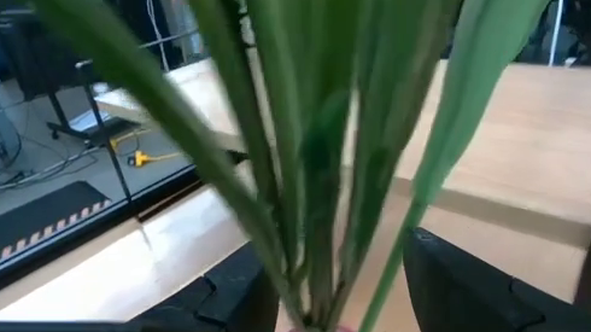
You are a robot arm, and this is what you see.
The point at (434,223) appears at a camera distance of 38 cm.
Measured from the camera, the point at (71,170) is 291 cm away.
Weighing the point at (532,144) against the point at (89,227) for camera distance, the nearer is the point at (532,144).
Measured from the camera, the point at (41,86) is 324 cm away.
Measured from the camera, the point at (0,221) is 235 cm away.
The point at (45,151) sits 327 cm from the camera.
